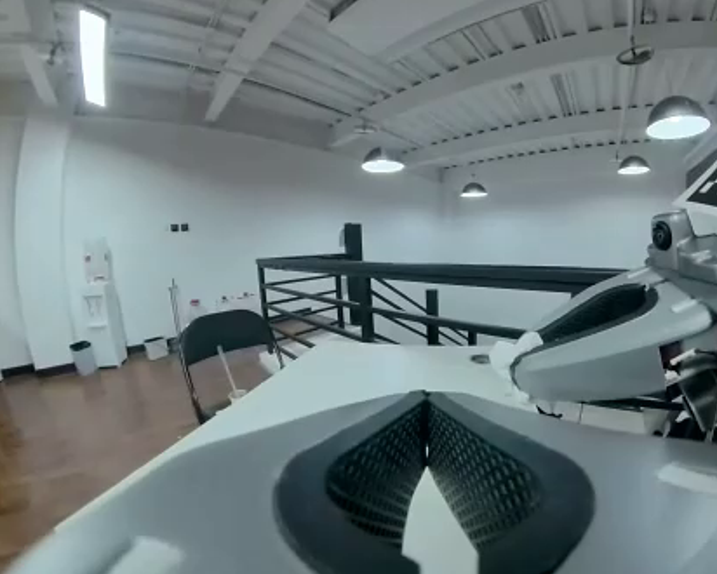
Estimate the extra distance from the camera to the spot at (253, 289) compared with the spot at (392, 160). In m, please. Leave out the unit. 0.94
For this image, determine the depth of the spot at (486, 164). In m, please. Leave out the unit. 5.06
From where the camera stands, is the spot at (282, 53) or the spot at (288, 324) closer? spot at (282, 53)
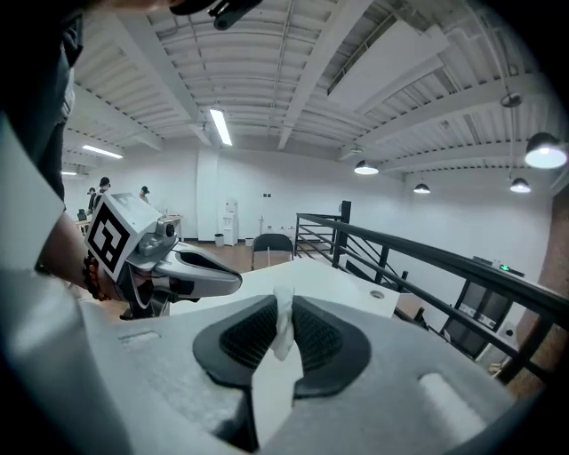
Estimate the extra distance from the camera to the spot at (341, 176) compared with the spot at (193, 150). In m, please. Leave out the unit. 0.92
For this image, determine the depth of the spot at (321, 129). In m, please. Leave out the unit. 2.62
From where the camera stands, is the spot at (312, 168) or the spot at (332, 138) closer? spot at (332, 138)
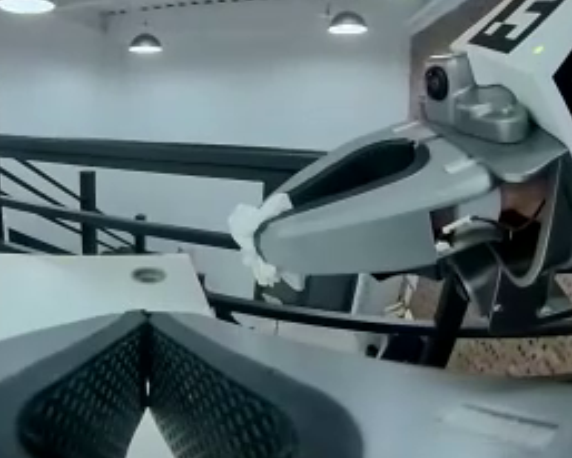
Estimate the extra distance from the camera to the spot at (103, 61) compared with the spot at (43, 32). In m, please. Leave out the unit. 1.58
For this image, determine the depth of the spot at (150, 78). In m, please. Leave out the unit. 5.15
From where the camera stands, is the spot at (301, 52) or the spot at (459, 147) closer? spot at (459, 147)
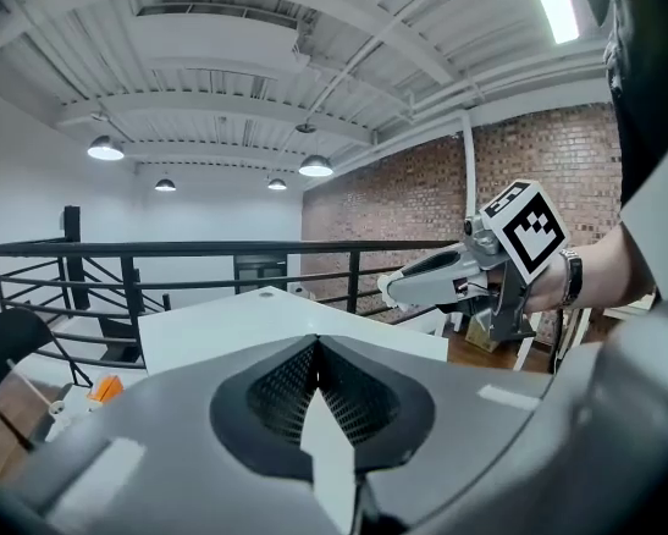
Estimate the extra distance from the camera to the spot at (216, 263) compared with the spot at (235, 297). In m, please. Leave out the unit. 4.04
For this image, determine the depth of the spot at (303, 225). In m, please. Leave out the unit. 6.31
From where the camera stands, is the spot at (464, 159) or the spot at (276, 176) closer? spot at (464, 159)
